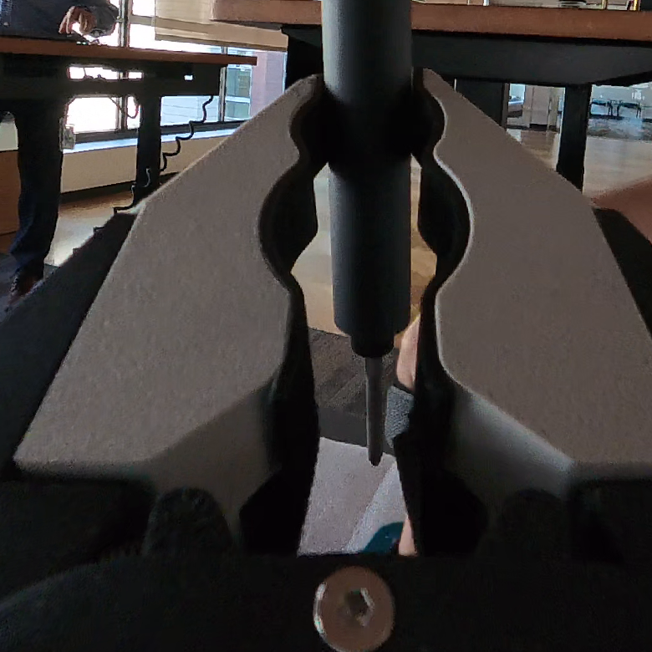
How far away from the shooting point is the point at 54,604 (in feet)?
0.20

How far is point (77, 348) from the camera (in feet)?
0.27

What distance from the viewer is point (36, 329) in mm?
83

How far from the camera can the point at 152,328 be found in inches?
3.24

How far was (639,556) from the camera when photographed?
0.06 meters

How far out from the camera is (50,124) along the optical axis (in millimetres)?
2571

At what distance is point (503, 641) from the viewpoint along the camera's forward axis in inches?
2.19
